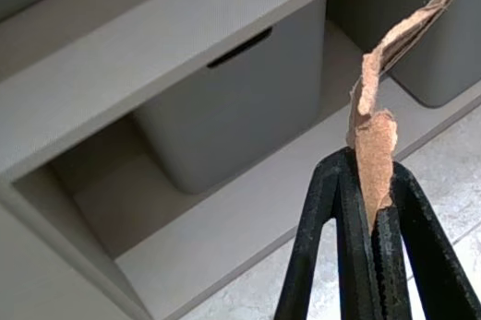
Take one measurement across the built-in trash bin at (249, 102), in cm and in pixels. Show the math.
Actual size ≈ 23.3 cm
Opposite edges: (158, 159), (322, 57)
Size in the image = √((322 - 158)² + (159 - 57)²) = 193 px
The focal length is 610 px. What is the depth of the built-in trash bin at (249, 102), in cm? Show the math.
Distance = focal length · actual size / size in the image = 610 · 23.3 / 193 = 73.6 cm
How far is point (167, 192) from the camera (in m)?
0.839
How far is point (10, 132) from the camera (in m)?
0.418
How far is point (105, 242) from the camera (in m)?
0.806
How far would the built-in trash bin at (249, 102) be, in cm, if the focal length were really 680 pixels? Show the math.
Distance = focal length · actual size / size in the image = 680 · 23.3 / 193 = 82.1 cm
